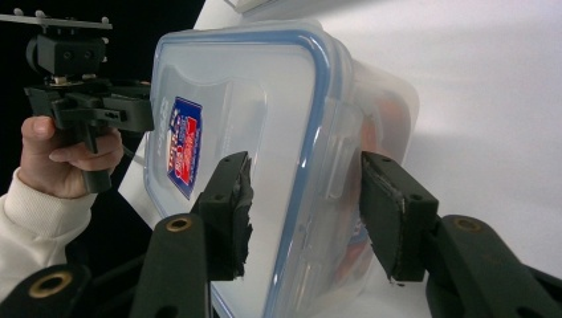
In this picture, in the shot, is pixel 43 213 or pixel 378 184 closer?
pixel 378 184

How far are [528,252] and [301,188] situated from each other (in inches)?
3.97

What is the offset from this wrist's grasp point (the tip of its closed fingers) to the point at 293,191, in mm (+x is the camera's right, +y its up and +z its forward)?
(-5, -3, -30)

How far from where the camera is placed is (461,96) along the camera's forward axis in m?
0.151

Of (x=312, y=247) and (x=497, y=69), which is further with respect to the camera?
(x=497, y=69)

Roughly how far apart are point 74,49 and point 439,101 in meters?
0.296

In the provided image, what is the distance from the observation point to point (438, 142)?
15.2 cm

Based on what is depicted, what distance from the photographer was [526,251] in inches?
4.44

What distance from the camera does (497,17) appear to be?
151 mm

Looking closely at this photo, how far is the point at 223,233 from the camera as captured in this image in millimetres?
67

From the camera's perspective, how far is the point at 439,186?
14.3cm

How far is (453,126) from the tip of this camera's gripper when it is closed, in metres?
0.092

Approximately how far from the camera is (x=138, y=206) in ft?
1.336

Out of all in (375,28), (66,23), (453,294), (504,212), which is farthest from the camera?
(66,23)

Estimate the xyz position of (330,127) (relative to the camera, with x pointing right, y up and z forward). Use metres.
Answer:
(0.014, 0.008, 0.079)

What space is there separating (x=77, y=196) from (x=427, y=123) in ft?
1.125

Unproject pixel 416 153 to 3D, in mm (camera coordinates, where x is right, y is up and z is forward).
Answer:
(75, 3, 157)

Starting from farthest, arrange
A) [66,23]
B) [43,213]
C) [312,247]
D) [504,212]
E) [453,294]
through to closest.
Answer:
[43,213], [66,23], [504,212], [312,247], [453,294]

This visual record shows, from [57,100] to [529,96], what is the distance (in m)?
0.300

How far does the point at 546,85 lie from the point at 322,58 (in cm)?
11.7

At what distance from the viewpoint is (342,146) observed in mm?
84

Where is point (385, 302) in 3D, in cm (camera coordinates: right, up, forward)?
(5.2, -7.2, 14.2)

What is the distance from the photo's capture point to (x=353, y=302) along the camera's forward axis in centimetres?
15.0

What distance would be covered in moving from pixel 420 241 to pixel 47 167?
337mm

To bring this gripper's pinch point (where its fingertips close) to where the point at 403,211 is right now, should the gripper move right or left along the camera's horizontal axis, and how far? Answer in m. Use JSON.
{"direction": "right", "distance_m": 0.021}

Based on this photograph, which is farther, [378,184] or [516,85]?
[516,85]

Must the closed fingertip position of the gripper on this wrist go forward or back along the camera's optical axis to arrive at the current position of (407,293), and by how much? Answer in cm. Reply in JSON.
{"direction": "forward", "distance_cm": 2.5}
